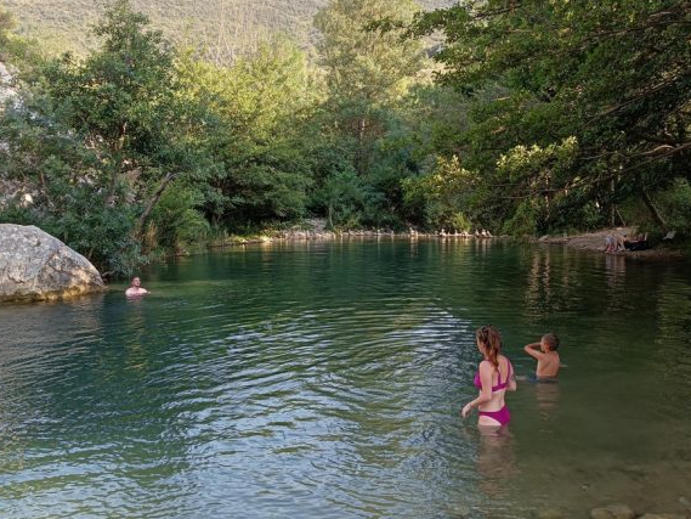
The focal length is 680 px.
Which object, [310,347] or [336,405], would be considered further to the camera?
[310,347]

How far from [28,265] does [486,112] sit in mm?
14144

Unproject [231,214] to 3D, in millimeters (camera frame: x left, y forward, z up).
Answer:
(8888, 52252, 3497)

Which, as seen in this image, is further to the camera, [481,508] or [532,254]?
[532,254]

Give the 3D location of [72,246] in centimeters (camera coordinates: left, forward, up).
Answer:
(994, 2410, 49)

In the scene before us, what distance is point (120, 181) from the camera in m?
26.7

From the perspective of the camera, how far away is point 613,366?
12.5 meters

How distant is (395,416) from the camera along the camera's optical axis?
9.56m

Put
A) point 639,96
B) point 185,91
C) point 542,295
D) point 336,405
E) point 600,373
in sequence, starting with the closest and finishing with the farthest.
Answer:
point 336,405 < point 600,373 < point 639,96 < point 542,295 < point 185,91

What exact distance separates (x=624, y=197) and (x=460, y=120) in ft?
91.2

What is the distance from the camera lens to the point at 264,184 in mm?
50225

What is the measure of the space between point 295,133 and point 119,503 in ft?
174

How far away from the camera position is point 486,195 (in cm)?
1671

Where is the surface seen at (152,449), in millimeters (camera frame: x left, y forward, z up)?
(2377, 8222, -2332)

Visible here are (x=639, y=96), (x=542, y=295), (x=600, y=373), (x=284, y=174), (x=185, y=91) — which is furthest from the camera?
(x=284, y=174)

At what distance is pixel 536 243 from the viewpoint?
4890 centimetres

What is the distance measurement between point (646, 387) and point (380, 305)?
30.7ft

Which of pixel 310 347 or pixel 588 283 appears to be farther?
pixel 588 283

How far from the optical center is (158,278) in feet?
85.8

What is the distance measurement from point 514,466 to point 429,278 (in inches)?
746

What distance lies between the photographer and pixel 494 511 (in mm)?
6704

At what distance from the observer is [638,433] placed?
8.96m

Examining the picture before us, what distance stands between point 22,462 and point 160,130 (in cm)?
2043
